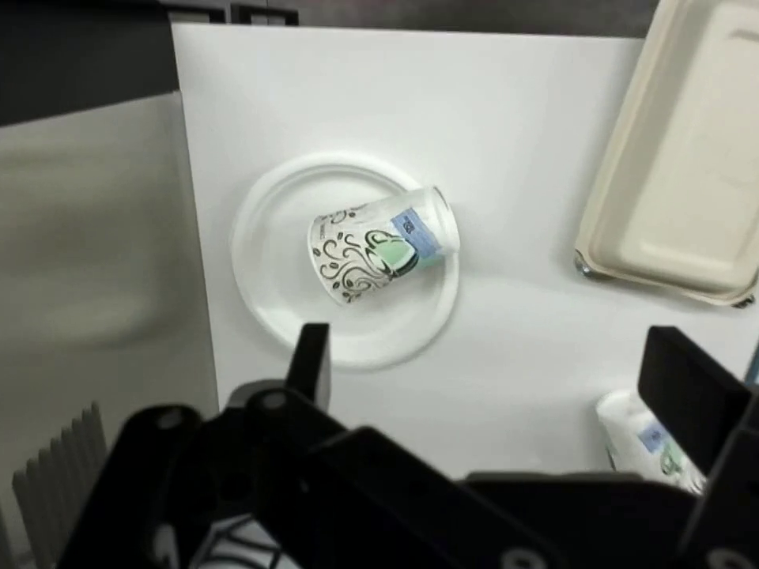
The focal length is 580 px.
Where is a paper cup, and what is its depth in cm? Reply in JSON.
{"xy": [387, 238], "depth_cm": 52.2}
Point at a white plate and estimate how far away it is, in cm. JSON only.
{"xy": [387, 325], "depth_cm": 60.0}
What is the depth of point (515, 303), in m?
0.57
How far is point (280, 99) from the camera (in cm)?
53.1
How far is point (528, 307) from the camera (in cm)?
57.1
